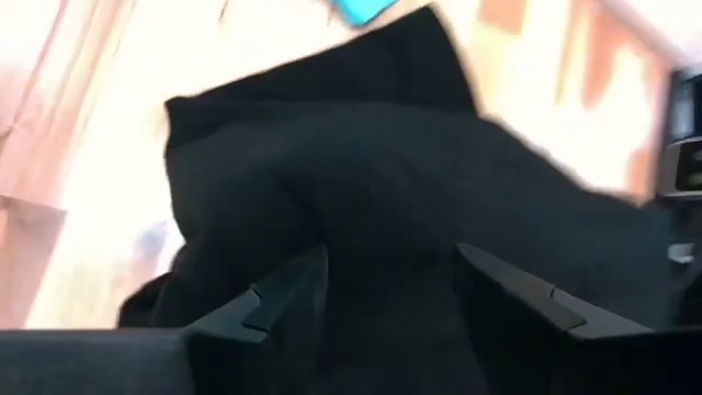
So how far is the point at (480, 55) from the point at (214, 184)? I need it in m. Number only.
0.193
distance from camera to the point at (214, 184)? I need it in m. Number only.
0.172
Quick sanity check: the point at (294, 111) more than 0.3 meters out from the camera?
No.
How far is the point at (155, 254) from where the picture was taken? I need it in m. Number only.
0.182
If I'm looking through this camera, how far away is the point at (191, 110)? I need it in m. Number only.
0.185
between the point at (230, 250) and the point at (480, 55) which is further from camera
point at (480, 55)
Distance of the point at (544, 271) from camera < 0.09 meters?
No.
